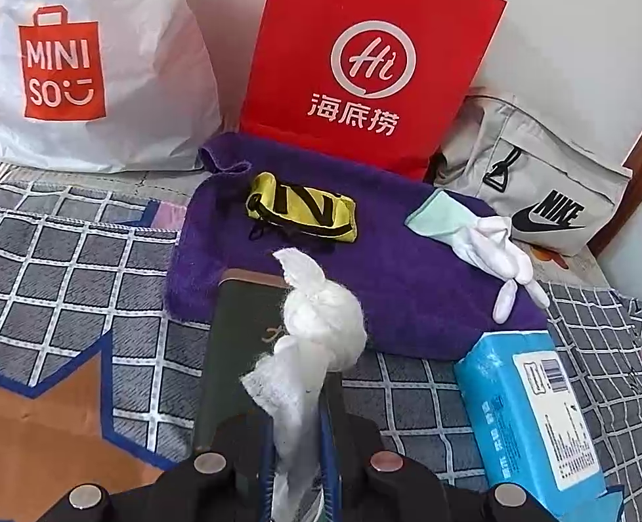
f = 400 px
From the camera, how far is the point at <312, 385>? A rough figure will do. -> about 0.12 m
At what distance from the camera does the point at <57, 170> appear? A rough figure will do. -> about 0.33 m
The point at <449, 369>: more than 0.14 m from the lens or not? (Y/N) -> Y
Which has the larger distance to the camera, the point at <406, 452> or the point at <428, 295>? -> the point at <428, 295>
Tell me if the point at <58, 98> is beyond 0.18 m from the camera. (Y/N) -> Y
